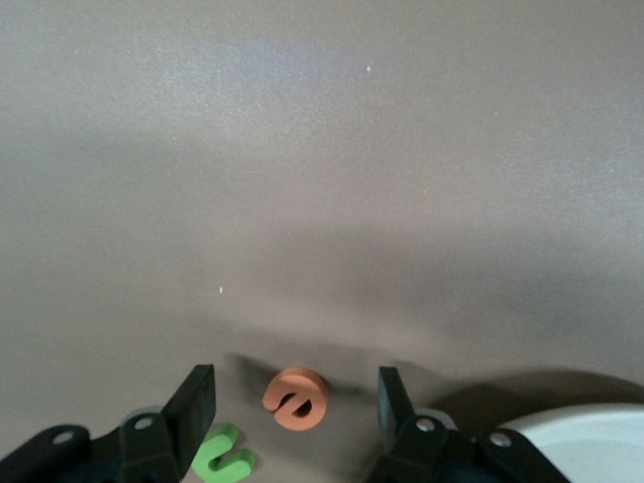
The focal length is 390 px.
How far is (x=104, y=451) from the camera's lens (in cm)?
10.7

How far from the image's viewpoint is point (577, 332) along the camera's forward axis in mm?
152

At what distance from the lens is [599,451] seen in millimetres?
151

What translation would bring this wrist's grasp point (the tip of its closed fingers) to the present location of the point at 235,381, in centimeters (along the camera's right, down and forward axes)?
(-2.8, 0.1, 0.7)

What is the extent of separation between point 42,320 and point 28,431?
5.8 centimetres

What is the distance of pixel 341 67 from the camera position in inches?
5.73

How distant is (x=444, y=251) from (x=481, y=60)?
2.81 inches

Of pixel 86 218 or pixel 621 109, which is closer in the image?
pixel 621 109

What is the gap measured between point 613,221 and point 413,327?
85 mm

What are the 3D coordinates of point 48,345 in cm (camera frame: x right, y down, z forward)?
(-12.7, 4.7, 17.7)

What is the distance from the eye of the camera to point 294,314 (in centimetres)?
16.3

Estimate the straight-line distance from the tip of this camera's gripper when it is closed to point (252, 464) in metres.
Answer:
0.05

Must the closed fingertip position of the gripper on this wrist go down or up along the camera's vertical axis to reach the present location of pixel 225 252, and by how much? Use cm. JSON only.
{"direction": "up", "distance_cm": 5.6}

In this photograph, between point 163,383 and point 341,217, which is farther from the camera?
point 163,383

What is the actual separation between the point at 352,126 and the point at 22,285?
162 mm

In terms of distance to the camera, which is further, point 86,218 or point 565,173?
point 86,218

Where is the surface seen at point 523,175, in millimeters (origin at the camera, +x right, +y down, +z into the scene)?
(75, -25, 146)

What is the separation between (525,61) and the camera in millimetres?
139

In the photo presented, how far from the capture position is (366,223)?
0.506 feet

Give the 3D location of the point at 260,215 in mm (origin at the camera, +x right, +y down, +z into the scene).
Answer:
(-26, -11, 158)

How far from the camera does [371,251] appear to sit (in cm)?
15.6

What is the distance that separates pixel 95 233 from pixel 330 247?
10.1cm

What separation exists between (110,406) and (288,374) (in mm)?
88

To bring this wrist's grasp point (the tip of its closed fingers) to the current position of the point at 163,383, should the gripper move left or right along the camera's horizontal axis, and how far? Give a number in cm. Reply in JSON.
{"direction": "left", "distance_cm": 6.2}

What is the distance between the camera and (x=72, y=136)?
0.16m
